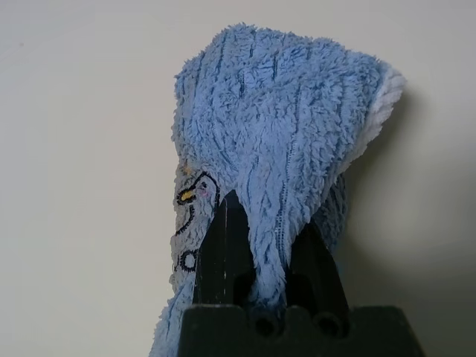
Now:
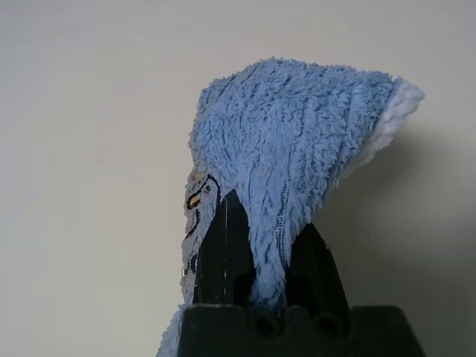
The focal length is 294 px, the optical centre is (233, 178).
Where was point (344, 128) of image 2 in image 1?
moved
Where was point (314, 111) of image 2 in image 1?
moved
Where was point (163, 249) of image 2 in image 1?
hidden
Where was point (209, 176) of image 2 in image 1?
moved
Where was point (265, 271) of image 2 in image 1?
moved
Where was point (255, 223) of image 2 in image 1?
moved
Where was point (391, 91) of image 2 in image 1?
moved
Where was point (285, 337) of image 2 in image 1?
on the gripper
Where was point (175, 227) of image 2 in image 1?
hidden
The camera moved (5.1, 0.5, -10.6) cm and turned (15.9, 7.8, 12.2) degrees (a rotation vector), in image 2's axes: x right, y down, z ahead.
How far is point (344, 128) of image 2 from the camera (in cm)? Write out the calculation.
Same point in image 1: it moved, so can't triangulate
Depth ~ 9.3 cm
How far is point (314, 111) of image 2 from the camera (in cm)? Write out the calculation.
Same point in image 1: it moved, so can't triangulate
Depth ~ 9.5 cm
